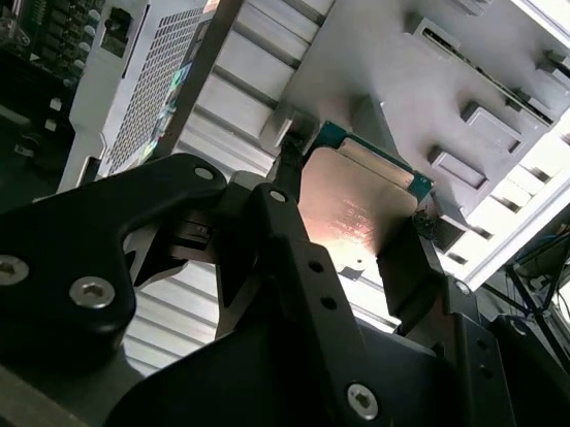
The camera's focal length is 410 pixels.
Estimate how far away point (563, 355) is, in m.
1.060
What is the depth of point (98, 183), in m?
0.085
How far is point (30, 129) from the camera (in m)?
0.343
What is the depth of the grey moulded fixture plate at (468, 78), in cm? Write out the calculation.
True size ≈ 21.6 cm
Edges: (328, 15), (540, 137)
Size in pixels = √((540 − 328)² + (137 − 15)²) = 245 px
Distance from the camera = focal length × true size ÷ size in pixels = 410 × 21.6 ÷ 245 = 36.1 cm
